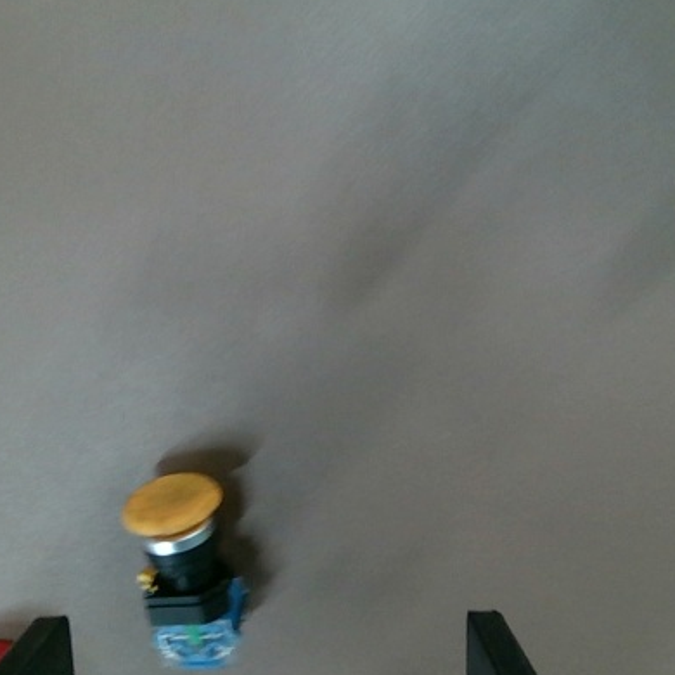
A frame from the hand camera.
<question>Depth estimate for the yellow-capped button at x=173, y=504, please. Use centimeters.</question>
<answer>Roughly 25.6 cm from the viewpoint.</answer>
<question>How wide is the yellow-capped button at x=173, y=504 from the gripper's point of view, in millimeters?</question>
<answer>Around 38 mm, I'd say.</answer>
